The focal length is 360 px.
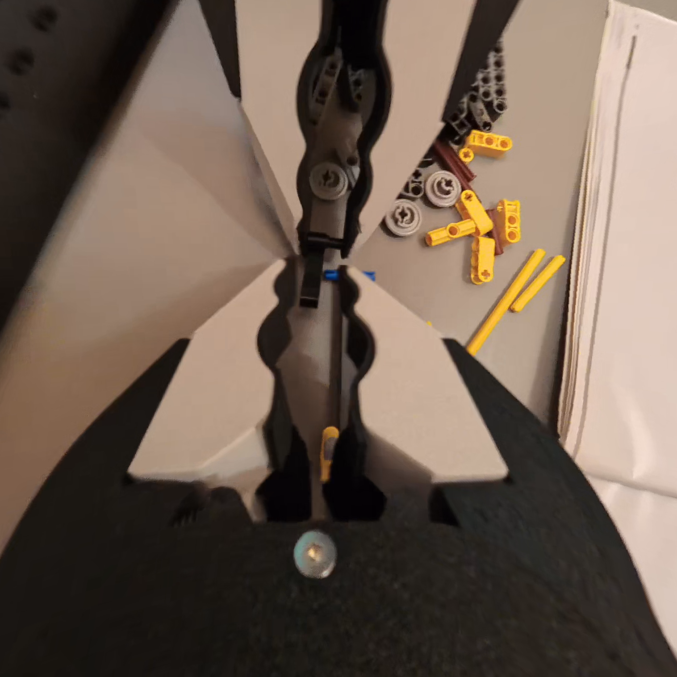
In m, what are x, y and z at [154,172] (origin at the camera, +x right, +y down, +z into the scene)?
(-0.087, -0.079, 0.156)

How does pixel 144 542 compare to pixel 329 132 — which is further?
pixel 329 132

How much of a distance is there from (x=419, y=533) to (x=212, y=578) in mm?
29

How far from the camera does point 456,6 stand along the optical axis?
0.306 ft

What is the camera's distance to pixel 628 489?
18.9 centimetres

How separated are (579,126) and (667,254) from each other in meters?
0.08

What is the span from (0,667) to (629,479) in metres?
0.22

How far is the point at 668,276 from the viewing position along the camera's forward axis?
0.19 m

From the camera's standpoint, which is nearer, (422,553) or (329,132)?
(422,553)

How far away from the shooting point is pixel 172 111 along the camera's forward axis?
0.518 feet

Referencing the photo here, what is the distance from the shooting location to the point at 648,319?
0.19m

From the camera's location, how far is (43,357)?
0.485 ft

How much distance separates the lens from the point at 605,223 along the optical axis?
189mm

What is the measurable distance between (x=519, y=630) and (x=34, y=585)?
0.209ft

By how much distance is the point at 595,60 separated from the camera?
0.20 meters

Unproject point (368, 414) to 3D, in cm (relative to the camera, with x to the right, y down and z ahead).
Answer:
(0.5, 1.5, 7.6)

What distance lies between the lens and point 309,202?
0.457ft

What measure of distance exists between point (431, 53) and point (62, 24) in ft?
0.50

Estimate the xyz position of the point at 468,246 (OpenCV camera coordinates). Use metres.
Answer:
(0.065, -0.049, 0.183)

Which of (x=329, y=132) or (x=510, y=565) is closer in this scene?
(x=510, y=565)
